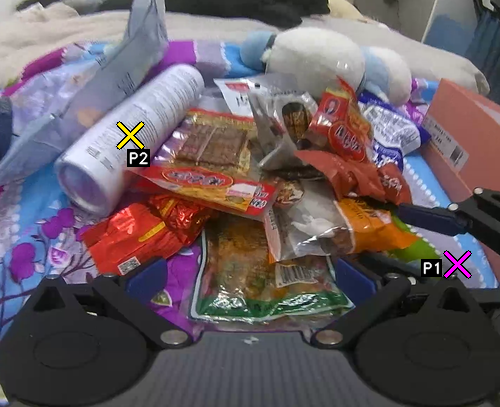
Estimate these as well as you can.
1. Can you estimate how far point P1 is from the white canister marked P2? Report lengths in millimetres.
~312 millimetres.
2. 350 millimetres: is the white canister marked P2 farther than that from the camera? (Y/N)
N.
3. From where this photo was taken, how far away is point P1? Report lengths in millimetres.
~189 millimetres.
